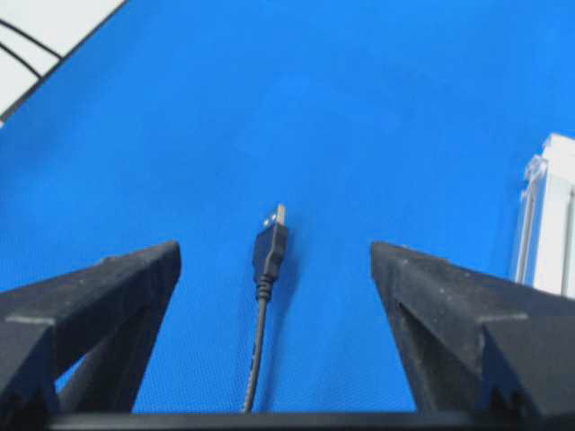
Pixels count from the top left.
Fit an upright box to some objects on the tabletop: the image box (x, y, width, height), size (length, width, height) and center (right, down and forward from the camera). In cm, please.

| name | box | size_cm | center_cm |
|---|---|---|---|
| black USB cable | [243, 204, 45, 209] | [8.4, 1.3, 1.8] | [-1.0, 3.2, 24.6] |

